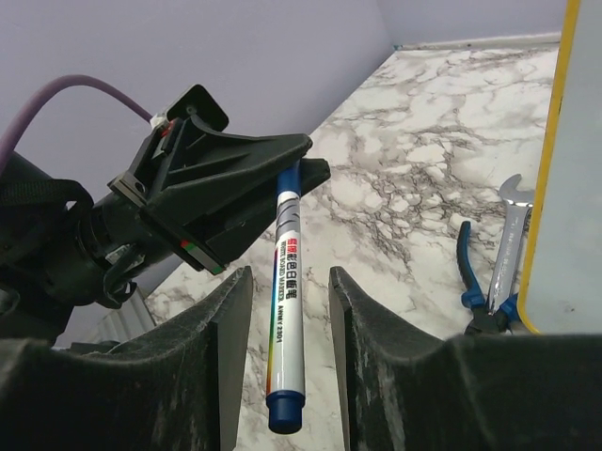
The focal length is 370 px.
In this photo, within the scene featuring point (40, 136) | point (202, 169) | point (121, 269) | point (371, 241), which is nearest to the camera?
point (202, 169)

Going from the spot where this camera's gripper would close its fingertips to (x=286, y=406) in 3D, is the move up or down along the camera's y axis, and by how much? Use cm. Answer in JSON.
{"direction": "down", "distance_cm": 2.4}

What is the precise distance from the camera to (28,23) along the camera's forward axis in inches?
18.58

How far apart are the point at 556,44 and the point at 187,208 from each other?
626 mm

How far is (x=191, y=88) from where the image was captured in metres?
0.279

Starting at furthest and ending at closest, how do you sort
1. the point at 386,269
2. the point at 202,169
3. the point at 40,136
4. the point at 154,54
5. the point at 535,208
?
1. the point at 154,54
2. the point at 40,136
3. the point at 386,269
4. the point at 535,208
5. the point at 202,169

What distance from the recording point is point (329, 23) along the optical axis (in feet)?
2.363

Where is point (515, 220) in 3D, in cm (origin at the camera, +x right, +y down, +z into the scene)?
(22.4, -0.9, 38.7)

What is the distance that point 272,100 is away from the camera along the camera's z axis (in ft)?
2.310

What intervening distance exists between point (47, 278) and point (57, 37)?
0.420 meters

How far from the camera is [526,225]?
383mm

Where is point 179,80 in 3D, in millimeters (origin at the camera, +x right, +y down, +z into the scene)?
(-204, -242, 598)

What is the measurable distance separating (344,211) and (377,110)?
0.239 metres

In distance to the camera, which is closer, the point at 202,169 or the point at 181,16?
the point at 202,169

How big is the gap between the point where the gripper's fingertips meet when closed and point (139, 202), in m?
0.095

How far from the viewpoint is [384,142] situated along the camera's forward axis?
594 millimetres

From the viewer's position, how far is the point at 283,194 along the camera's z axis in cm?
16.3

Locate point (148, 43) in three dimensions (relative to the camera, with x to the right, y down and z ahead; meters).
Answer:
(-0.237, -0.281, 0.555)

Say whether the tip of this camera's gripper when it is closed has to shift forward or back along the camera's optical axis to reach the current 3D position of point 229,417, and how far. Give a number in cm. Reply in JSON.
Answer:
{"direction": "back", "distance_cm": 4.0}

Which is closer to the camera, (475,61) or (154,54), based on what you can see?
(154,54)

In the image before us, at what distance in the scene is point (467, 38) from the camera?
68.4cm

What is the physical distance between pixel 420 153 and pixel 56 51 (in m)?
0.527

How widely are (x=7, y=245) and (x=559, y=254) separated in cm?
35.3

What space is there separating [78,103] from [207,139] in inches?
16.83

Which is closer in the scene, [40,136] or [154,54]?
[40,136]

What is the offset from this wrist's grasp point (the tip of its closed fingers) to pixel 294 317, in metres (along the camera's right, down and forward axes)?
(0.003, 0.007, -0.040)

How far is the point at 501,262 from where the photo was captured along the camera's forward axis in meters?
0.365
